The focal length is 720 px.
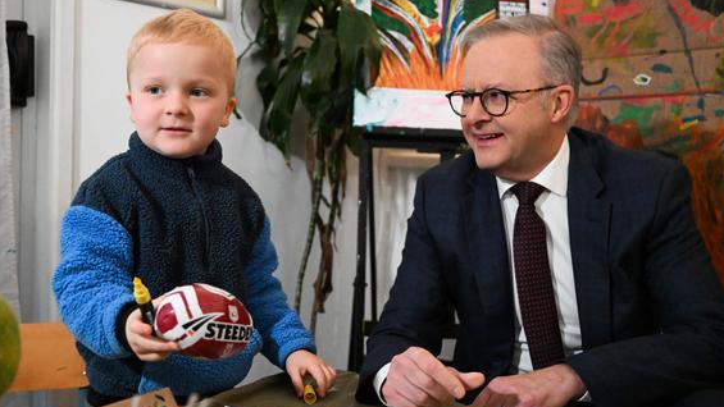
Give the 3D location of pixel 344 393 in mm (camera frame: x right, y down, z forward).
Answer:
(-29, 310, 1164)

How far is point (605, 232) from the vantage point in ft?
4.70

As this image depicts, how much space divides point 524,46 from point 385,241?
5.17 feet

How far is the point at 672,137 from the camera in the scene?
2405mm

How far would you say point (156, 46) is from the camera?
1.13 meters

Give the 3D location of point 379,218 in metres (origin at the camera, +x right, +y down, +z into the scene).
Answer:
(0.08, 0.06, 3.05)

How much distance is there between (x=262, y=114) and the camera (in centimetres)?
261

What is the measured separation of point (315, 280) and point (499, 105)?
138cm

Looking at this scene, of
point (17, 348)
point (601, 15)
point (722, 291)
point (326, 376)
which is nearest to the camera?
point (17, 348)

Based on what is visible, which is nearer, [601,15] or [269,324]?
[269,324]

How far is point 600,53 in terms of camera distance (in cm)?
257

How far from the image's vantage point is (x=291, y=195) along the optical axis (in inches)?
109

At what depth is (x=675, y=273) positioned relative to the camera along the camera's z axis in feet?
4.61

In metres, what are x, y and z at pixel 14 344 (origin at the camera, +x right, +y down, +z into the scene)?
(-0.27, 0.11, 0.56)

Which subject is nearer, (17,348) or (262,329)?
(17,348)

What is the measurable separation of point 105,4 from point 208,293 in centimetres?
164

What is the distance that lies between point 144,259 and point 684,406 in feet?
3.14

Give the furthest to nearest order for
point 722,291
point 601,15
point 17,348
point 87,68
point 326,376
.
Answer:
1. point 601,15
2. point 87,68
3. point 722,291
4. point 326,376
5. point 17,348

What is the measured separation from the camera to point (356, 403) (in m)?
1.12

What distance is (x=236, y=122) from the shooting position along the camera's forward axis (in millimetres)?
2548

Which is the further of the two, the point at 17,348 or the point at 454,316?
the point at 454,316

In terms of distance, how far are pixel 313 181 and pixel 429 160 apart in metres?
0.58

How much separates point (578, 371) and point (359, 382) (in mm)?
376
